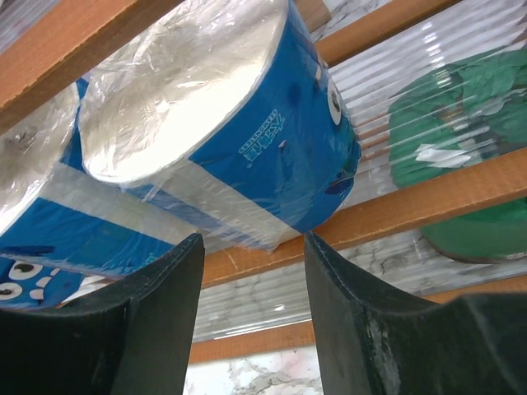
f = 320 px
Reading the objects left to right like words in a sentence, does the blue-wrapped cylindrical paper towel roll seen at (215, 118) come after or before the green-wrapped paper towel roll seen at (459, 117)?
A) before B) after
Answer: A
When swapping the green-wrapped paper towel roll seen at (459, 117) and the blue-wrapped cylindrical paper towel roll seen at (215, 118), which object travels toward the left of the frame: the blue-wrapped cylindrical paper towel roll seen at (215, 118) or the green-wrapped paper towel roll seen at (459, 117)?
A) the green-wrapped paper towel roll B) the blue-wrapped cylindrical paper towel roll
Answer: A
